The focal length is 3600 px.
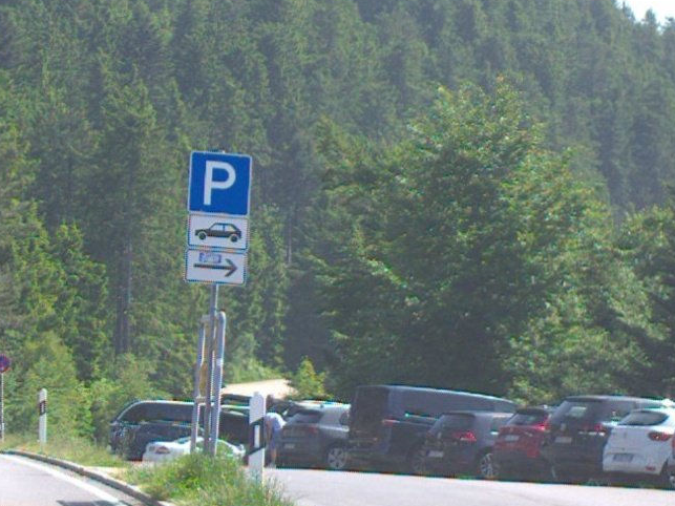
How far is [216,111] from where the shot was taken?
113 feet

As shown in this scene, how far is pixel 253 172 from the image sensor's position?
3459cm

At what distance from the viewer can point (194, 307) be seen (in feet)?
113

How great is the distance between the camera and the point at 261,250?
34597mm

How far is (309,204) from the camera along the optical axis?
3429cm

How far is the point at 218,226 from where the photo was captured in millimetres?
34158
